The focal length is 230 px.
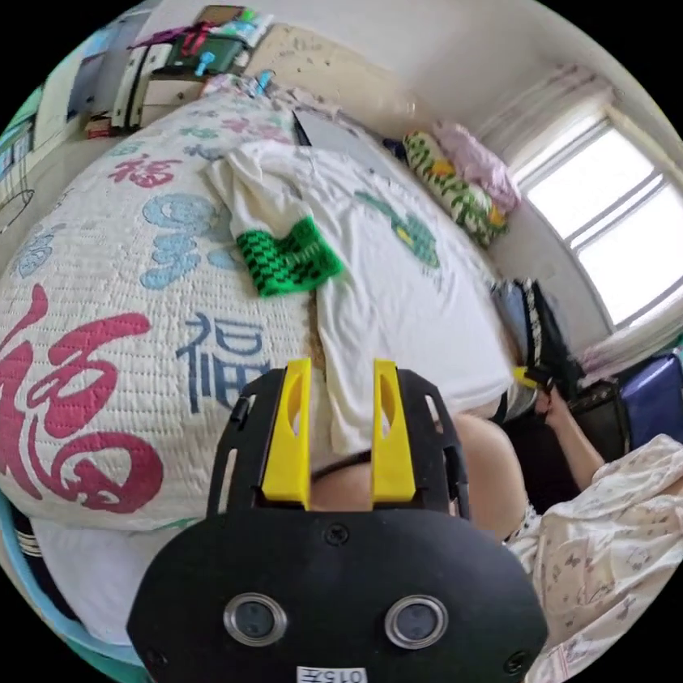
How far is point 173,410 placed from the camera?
173 millimetres

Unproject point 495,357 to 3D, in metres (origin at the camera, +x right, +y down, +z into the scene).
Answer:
(0.488, 0.045, 0.624)

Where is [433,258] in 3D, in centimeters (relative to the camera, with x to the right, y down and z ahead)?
(29.9, -27.5, 68.3)

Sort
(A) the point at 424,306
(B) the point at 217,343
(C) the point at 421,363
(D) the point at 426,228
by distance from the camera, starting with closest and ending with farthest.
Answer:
(B) the point at 217,343, (C) the point at 421,363, (A) the point at 424,306, (D) the point at 426,228

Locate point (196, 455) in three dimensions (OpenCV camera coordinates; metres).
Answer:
(-0.140, 0.107, 0.174)

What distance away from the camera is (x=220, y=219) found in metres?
0.32

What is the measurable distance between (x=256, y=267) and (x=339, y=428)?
235 millimetres

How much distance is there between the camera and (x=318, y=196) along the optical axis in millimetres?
467

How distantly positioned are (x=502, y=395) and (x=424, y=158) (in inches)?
85.07

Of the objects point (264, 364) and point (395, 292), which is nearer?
point (264, 364)

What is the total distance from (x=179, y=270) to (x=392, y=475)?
0.32 m

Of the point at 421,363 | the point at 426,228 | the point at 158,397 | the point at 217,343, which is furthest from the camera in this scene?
the point at 426,228

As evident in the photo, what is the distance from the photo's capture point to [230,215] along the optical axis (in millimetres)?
337

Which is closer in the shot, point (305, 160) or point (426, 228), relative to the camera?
point (305, 160)

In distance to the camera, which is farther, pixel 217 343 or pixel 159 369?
pixel 217 343

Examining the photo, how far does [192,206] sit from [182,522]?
490mm

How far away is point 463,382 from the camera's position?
1.498 ft

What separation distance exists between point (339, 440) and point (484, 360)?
1.695ft

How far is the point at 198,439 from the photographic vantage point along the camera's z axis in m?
0.18

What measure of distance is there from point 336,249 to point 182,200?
295 millimetres

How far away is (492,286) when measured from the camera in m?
1.10

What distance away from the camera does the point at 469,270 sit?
0.96 meters

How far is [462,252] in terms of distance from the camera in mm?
1081
